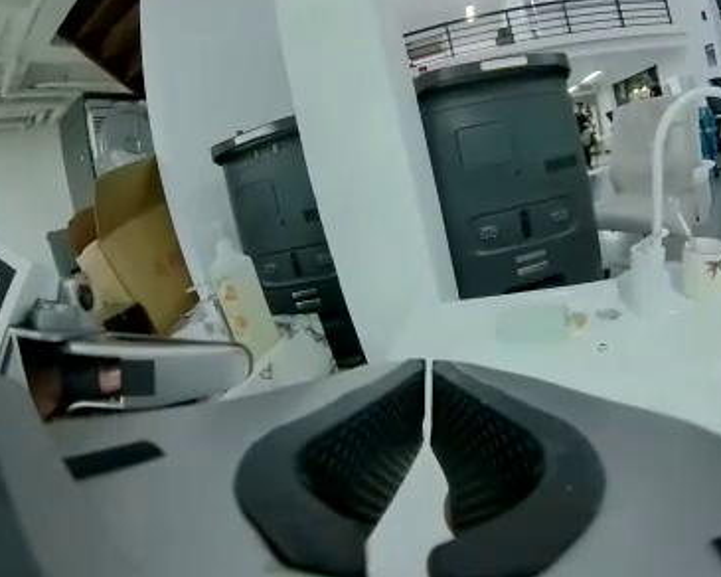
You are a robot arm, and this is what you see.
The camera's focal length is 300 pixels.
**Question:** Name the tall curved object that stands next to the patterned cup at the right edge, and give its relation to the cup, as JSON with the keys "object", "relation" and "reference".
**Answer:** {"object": "white gooseneck fixture", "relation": "next to", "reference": "patterned cup"}

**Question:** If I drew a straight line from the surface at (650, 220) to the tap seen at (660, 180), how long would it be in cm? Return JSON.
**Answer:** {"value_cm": 79.9}

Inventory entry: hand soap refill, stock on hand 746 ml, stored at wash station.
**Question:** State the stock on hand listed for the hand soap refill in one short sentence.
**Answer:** The stock on hand listed is 746 ml.

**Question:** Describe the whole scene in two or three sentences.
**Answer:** A gripper with dark textured fingers reaches over a pale surface in a bright indoor space. Two large dark grey bin-like containers stand behind a white pillar, with a pump bottle and an open cardboard box to the left. On the right are a white curved fixture, a patterned cup and a light-coloured chair, with a railing higher up in the background.

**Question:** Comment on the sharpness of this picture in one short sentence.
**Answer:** The picture is somewhat soft and blurry, with little fine detail.

